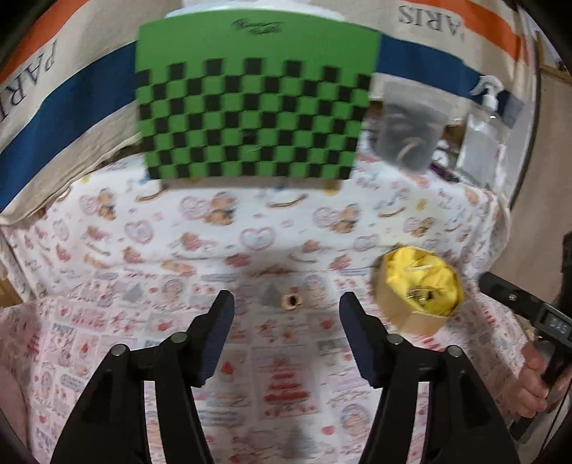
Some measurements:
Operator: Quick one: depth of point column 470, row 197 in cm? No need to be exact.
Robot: Around 24 cm.
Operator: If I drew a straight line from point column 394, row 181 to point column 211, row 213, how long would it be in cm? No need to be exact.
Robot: Around 19 cm.
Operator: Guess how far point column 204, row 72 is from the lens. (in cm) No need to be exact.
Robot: Around 11 cm.
